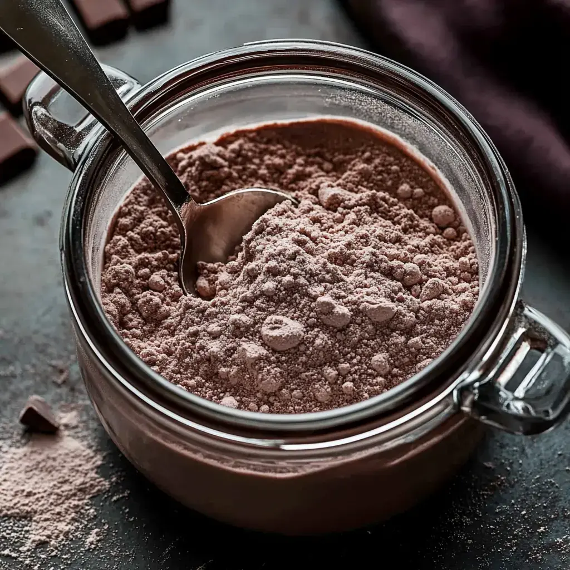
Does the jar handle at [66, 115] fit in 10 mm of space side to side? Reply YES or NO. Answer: NO
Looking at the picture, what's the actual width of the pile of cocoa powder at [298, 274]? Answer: That'd be about 96 mm.
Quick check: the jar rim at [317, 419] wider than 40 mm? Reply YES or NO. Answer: YES
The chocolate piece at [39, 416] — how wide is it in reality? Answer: My estimate is 12 mm.
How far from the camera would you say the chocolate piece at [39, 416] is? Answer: Around 376 mm.
